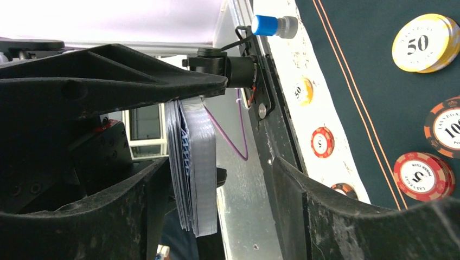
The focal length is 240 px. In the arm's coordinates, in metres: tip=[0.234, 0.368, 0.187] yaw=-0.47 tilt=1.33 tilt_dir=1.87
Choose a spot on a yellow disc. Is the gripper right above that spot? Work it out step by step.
Yellow disc: pixel (423, 37)
Going straight down, the gripper lands at: (223, 161)
Offset right in the image ≈ 0.019 m
Offset up in the image ≈ 0.085 m
Image right, in the arm's axes = (cos(yaw), sin(yaw)) = (cos(-0.47), sin(-0.47)) = (0.892, -0.453)
Image up, in the arm's axes = (-sin(yaw), cos(yaw)) = (0.453, 0.892)
Move = offset right × image right + offset up × image up = 0.019 × (0.892, -0.453) + 0.085 × (0.453, 0.892) = (0.055, 0.067) m
New position = tip + move = (0.234, 0.368) + (0.055, 0.067) = (0.289, 0.435) m
Distance to move = √(0.055² + 0.067²) = 0.087 m
Lined up (within 0.02 m)? 0.087 ≥ 0.02, so no
